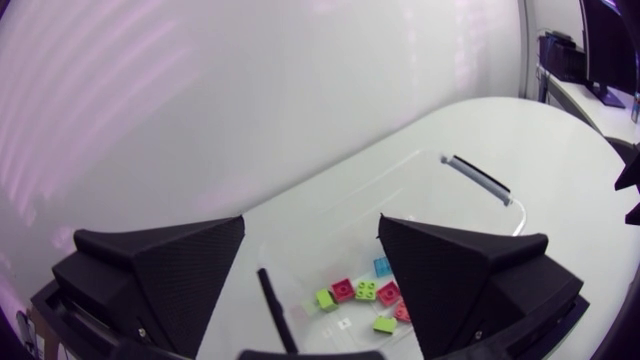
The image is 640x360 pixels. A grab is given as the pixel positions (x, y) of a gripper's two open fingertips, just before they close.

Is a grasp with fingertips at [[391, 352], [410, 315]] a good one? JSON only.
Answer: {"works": false, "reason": "slips"}

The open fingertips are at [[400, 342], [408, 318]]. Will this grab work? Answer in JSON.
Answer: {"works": false, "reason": "slips"}

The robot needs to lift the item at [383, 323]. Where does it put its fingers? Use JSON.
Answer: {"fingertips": [[376, 315], [396, 338]]}

